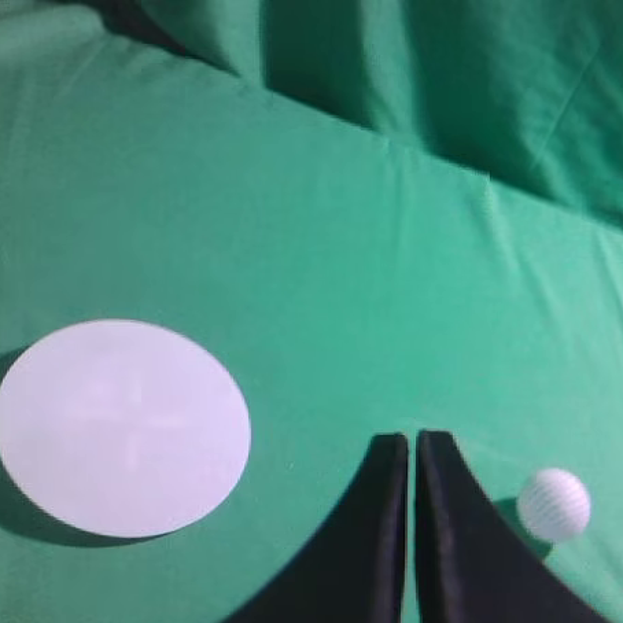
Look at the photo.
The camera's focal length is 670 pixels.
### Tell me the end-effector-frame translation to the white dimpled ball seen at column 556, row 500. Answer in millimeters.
It's 79 millimeters right, 157 millimeters down and 204 millimeters forward in the gripper's frame.

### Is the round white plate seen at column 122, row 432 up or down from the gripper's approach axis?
In the tool frame, the vertical direction toward the round white plate seen at column 122, row 432 is down.

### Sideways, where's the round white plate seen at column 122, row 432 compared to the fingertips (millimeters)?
138 millimeters left, roughly.

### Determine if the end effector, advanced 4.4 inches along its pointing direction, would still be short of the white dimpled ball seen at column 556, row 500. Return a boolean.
true

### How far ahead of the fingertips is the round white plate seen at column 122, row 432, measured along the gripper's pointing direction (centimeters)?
The round white plate seen at column 122, row 432: 18.0 centimeters.

